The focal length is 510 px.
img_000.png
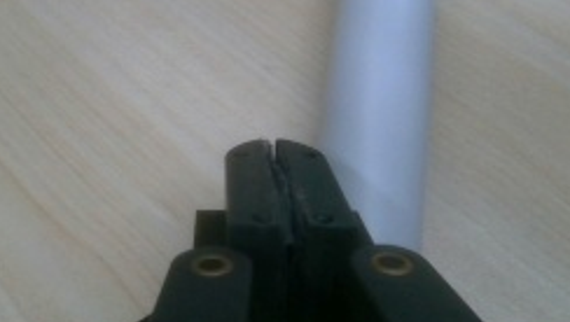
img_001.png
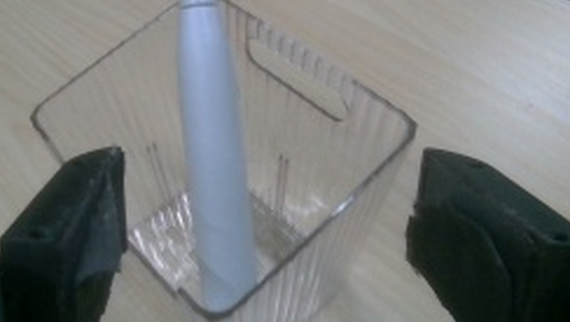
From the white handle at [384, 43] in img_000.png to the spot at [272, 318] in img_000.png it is 8.6 cm.
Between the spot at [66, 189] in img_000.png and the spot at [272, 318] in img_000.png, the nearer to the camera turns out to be the spot at [272, 318] in img_000.png.
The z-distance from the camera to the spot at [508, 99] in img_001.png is 33.7 cm.
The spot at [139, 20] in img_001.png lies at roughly 37.5 cm from the camera.
